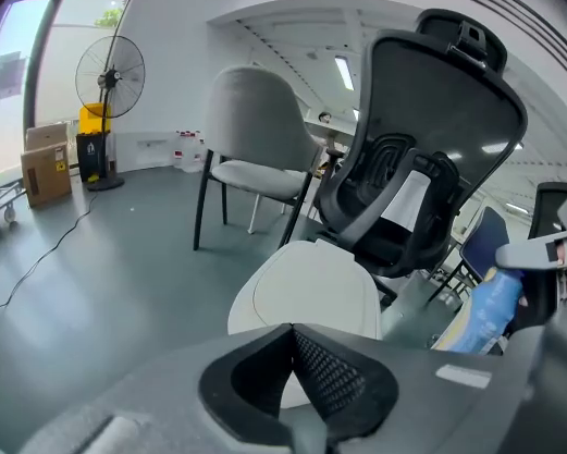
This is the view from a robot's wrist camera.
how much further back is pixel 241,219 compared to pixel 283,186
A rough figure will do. 586 millimetres.
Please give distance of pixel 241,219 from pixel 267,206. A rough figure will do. 425 millimetres.
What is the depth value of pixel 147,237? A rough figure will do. 797 millimetres.
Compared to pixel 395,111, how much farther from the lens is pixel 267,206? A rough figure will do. 1264 millimetres.
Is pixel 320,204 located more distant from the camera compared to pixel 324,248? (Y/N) Y.
